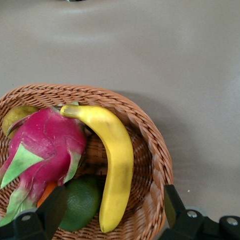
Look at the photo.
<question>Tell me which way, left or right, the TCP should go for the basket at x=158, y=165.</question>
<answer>right</answer>
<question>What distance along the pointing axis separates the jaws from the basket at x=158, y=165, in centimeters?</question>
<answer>7.3</answer>
